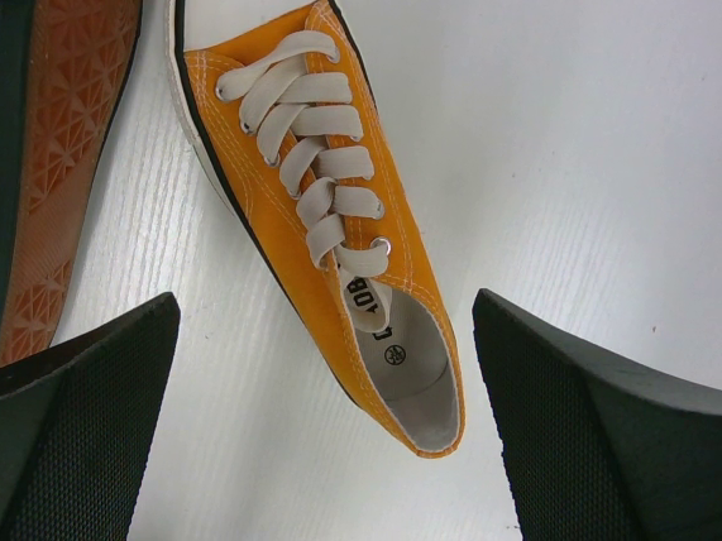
**Question:** From the wrist camera, does the dark shoe near x=46, y=28 show up left or right of the gripper?
**Answer:** Left

**Question:** How far does the hand have to reach forward to get level with the dark shoe near x=46, y=28?
**Answer:** 7.0 centimeters

**Question:** how far is the orange shoe near x=273, y=97 off the gripper centerline, left or right?
**Answer:** Left 2.0 centimeters

**Question:** what depth is the orange shoe near x=273, y=97 at
**Answer:** 20.1 centimeters

